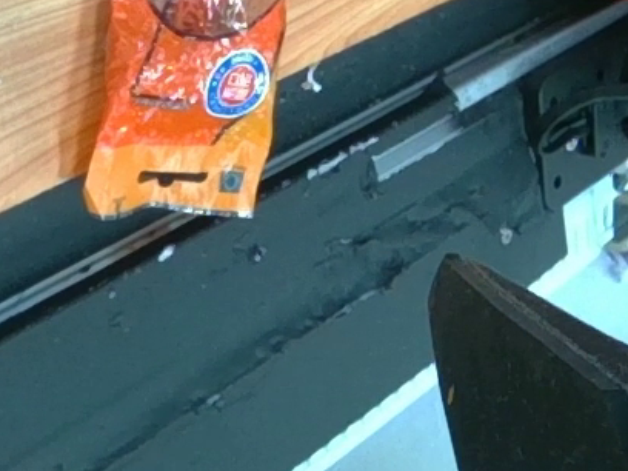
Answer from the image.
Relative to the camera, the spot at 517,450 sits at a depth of 12.0 cm.
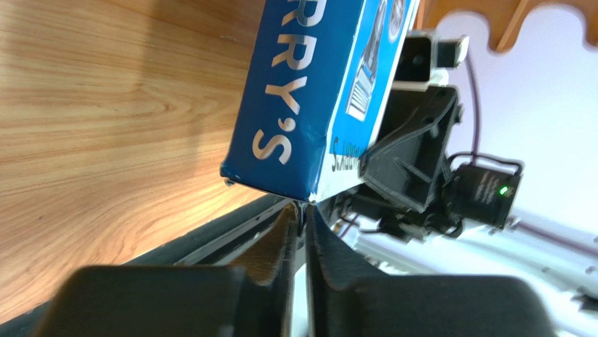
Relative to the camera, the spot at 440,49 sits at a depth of 26.5 cm.
